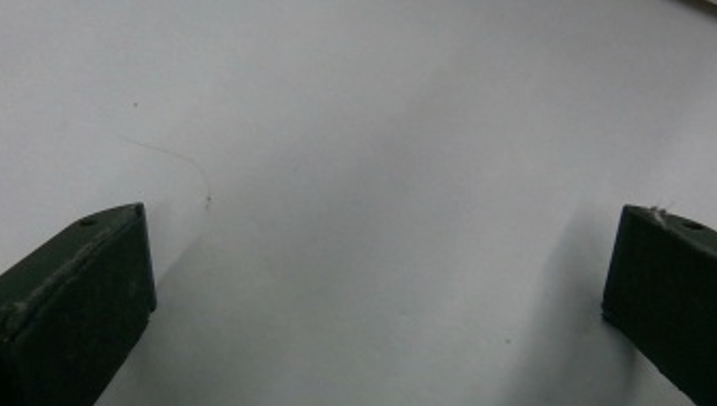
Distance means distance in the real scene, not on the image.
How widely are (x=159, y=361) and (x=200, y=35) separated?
91mm

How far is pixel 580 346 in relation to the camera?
0.095m

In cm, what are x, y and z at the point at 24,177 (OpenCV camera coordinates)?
(-8.3, -0.6, 11.1)

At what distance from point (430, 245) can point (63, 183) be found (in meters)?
0.090

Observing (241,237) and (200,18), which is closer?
(241,237)

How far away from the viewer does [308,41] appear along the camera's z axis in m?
0.131

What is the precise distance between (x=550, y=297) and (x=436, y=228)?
2.8 cm

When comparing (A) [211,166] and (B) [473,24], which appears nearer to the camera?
(A) [211,166]

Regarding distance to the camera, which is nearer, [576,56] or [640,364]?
[640,364]

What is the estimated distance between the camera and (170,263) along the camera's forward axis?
0.333ft

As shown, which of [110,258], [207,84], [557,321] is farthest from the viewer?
[207,84]

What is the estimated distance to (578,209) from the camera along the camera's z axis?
11.3cm

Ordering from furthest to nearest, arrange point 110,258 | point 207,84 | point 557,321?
point 207,84 → point 557,321 → point 110,258

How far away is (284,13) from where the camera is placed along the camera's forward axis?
135mm

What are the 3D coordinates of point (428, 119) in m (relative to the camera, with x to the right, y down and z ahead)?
(0.018, -0.022, 0.122)

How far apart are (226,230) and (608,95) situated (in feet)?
0.348

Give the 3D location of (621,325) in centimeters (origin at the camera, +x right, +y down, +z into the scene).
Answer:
(4.8, 2.2, 8.7)

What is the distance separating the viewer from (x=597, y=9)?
14.0 cm

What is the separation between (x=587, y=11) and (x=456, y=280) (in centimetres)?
9.4

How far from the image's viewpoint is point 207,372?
9.5 centimetres

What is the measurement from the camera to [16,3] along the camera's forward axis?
13.3 centimetres

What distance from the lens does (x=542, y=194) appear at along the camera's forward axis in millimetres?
115

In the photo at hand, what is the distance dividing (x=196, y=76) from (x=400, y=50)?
5.7 centimetres
